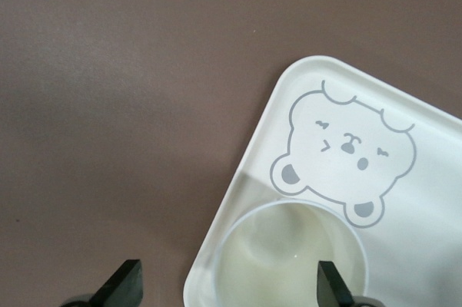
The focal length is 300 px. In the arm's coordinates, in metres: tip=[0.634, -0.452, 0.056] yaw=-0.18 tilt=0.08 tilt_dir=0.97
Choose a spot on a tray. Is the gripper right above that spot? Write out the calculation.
Tray: pixel (344, 142)
Going straight down, the gripper lands at: (232, 249)
Gap right in the image ≈ 0.087 m
Gap up in the image ≈ 0.077 m
Image right, in the arm's axes = (cos(yaw), sin(yaw)) = (cos(-0.18), sin(-0.18)) = (0.984, -0.179)
Image up, in the arm's axes = (-sin(yaw), cos(yaw)) = (0.179, 0.984)
Move = gap right × image right + gap up × image up = 0.087 × (0.984, -0.179) + 0.077 × (0.179, 0.984) = (0.099, 0.060) m
New position = tip + move = (0.634, -0.452) + (0.099, 0.060) = (0.733, -0.392) m
Length of the move = √(0.099² + 0.060²) = 0.116 m
Lined up (within 0.02 m)? 0.116 ≥ 0.02, so no
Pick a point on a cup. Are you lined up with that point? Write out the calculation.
Cup: pixel (269, 255)
Going straight down, the gripper lands at: (232, 249)
Gap right in the image ≈ 0.028 m
Gap up in the image ≈ -0.007 m
Image right, in the arm's axes = (cos(yaw), sin(yaw)) = (cos(-0.18), sin(-0.18)) = (0.984, -0.179)
Image up, in the arm's axes = (-sin(yaw), cos(yaw)) = (0.179, 0.984)
Move = gap right × image right + gap up × image up = 0.028 × (0.984, -0.179) + (-0.007) × (0.179, 0.984) = (0.026, -0.012) m
New position = tip + move = (0.634, -0.452) + (0.026, -0.012) = (0.660, -0.464) m
Length of the move = √(0.026² + (-0.012)²) = 0.029 m
Lined up (within 0.02 m)? 0.029 ≥ 0.02, so no
